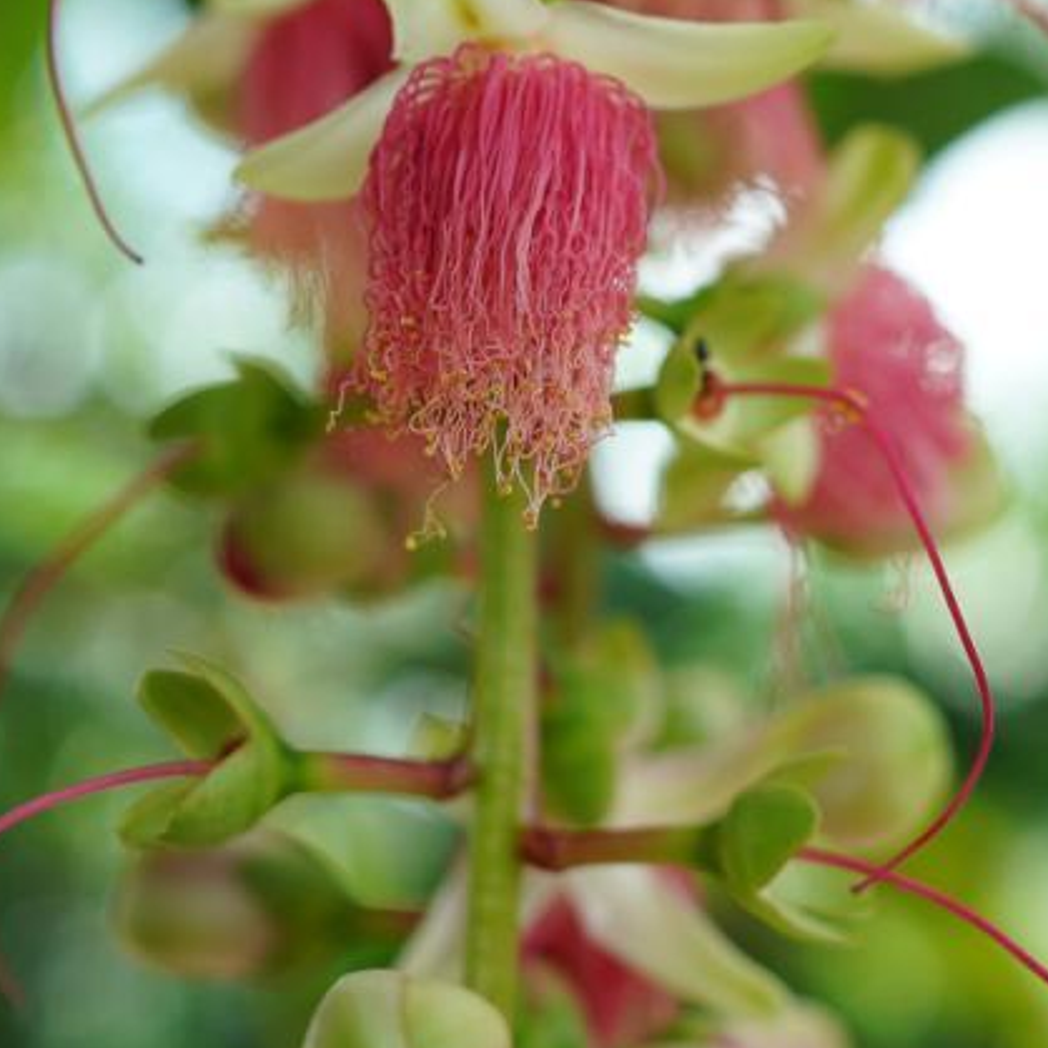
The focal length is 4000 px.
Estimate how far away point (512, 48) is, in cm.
21.8
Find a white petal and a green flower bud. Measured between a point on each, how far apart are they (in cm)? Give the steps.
White petal: pixel (685, 53), depth ≈ 21.6 cm
Green flower bud: pixel (234, 908), depth ≈ 23.4 cm
Gap in the image plane ≈ 5.6 cm
Depth gap = 23.4 − 21.6 = 1.8 cm
Total distance = √(gap in the image plane² + depth gap²) = √(5.6² + 1.8²) = 5.9 cm
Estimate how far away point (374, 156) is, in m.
0.22
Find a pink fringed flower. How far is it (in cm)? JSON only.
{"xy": [502, 179], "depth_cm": 21.5}
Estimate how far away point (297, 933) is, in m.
0.23
